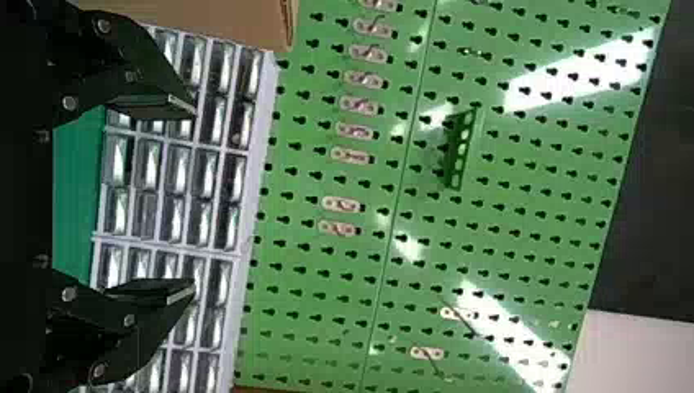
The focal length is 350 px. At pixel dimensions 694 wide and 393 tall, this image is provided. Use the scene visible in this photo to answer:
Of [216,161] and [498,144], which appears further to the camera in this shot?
[498,144]

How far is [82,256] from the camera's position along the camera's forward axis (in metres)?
0.540

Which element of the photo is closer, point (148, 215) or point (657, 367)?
point (148, 215)

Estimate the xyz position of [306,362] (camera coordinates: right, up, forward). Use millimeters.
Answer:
(-91, -353, 764)

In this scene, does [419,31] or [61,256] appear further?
[419,31]

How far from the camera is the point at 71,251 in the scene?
517 mm

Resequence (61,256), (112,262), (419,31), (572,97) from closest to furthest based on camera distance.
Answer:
1. (61,256)
2. (112,262)
3. (419,31)
4. (572,97)

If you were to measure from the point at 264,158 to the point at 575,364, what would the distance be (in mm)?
987

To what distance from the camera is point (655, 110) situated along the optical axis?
81.2 cm

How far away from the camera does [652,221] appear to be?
877 millimetres

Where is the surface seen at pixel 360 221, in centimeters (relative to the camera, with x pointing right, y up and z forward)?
(2.5, -4.6, 73.3)

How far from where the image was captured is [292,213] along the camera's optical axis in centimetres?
71.7

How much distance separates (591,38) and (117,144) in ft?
3.001

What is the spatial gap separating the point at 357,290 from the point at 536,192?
43.9 cm

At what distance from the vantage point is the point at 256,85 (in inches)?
21.43

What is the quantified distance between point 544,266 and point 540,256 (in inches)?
0.98

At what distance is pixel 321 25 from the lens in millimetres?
676

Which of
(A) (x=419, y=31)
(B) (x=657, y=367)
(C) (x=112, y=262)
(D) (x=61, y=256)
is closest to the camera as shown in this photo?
(D) (x=61, y=256)

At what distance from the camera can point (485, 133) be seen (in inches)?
28.86

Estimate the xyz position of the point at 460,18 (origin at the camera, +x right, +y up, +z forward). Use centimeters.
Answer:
(22.2, 36.0, 69.8)

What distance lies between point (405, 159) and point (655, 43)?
0.594m

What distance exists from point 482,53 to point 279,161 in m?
0.465

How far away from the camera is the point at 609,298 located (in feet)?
2.963
